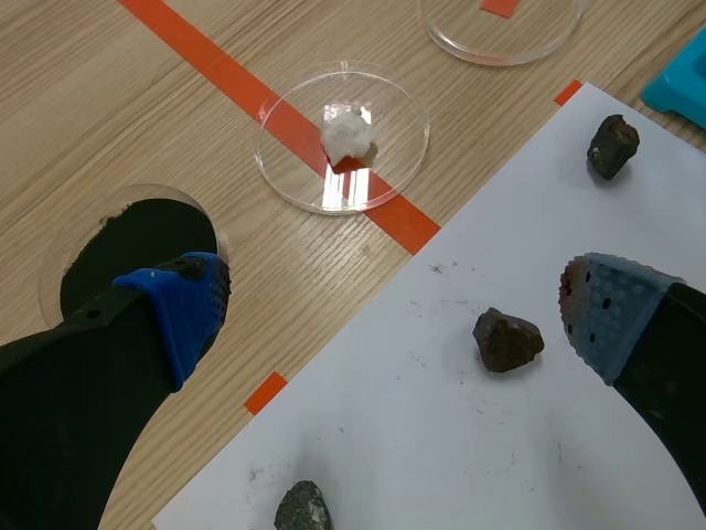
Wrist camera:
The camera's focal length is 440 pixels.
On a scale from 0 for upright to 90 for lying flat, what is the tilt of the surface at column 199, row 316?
5°
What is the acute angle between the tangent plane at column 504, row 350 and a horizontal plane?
43°
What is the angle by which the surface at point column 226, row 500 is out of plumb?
90°
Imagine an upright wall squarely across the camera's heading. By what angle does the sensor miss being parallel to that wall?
68°
